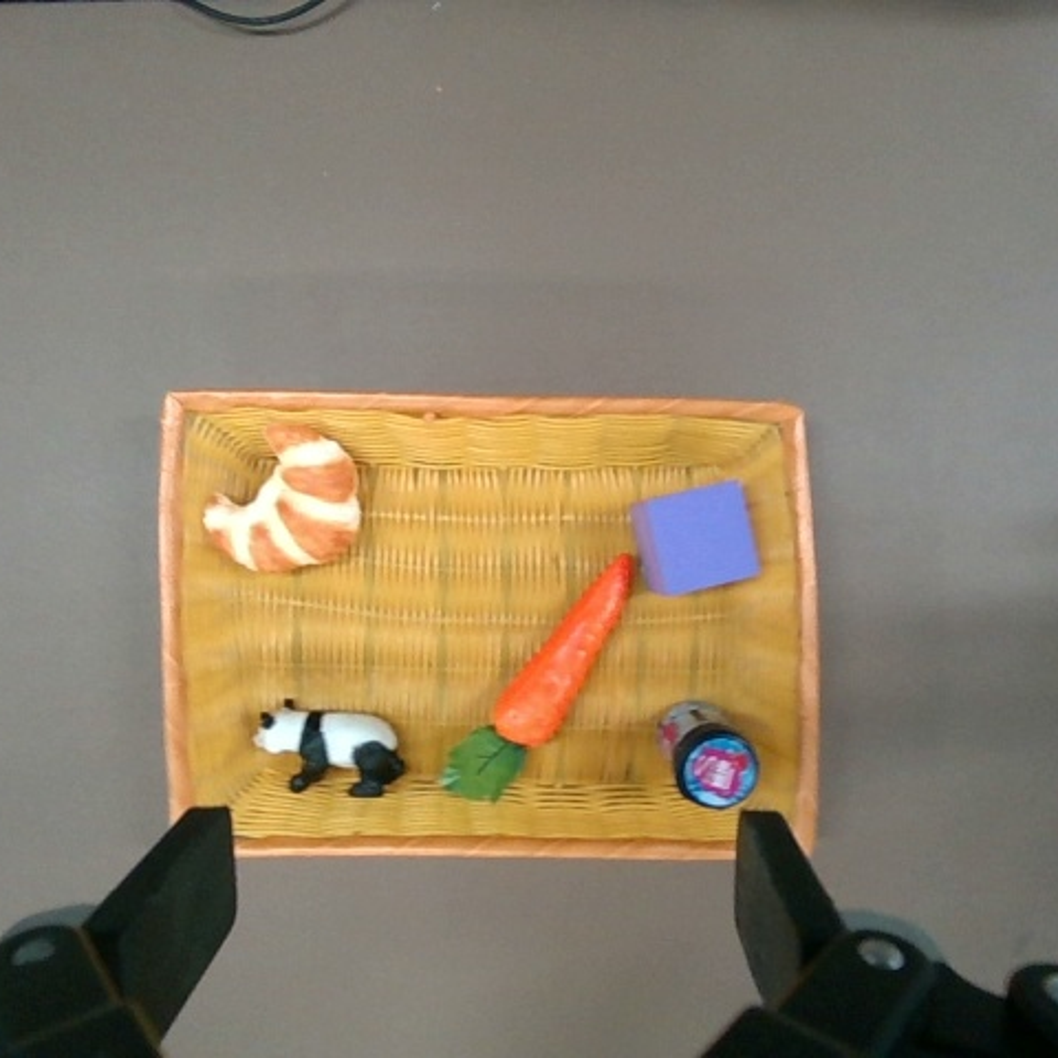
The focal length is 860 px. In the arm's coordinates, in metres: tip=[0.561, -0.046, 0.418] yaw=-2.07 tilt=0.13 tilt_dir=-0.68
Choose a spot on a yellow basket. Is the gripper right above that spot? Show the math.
Yellow basket: pixel (494, 497)
Where the gripper would land: (511, 658)
Gap right in the picture ~ -0.009 m
Gap up in the picture ~ 0.109 m
Picture right, in the arm's axes = (cos(yaw), sin(yaw)) = (cos(-2.07), sin(-2.07)) = (-0.479, -0.878)
Picture up, in the arm's axes = (-sin(yaw), cos(yaw)) = (0.878, -0.479)
Move = gap right * picture right + gap up * picture up = -0.009 * (-0.479, -0.878) + 0.109 * (0.878, -0.479) = (0.100, -0.044) m
Target = tip + move = (0.561, -0.046) + (0.100, -0.044) = (0.661, -0.090) m
Distance to move = sqrt(0.100**2 + (-0.044)**2) = 0.109 m
Lined up (within 0.02 m)? 0.109 >= 0.02, so no
